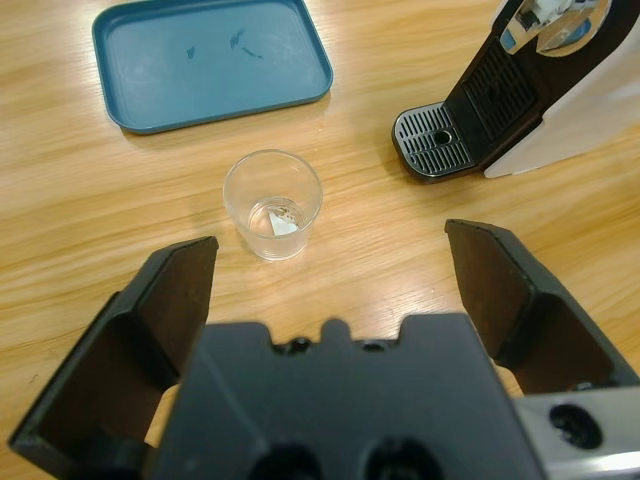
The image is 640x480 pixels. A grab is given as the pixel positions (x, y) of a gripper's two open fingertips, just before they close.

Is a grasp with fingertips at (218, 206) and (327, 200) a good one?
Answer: Yes

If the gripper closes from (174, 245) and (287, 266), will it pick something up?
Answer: No

